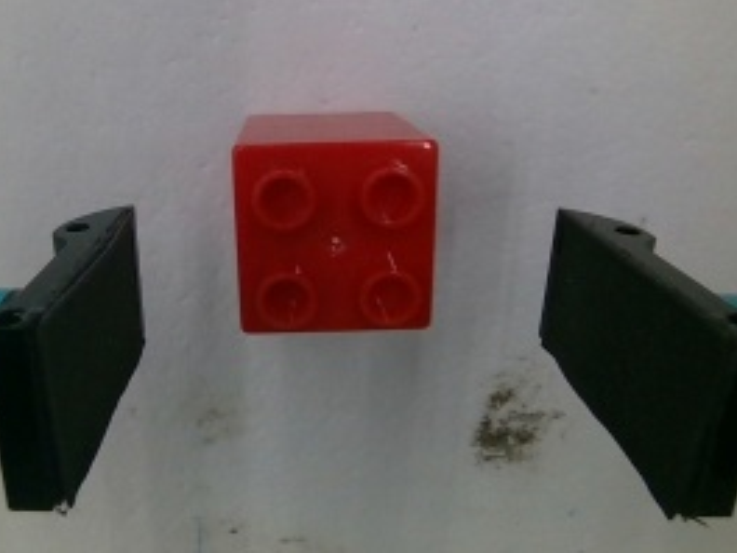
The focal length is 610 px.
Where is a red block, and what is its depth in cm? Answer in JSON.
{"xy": [333, 222], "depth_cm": 9.1}
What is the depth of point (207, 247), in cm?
13.4
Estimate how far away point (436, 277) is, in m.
0.137
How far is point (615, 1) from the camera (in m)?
0.121
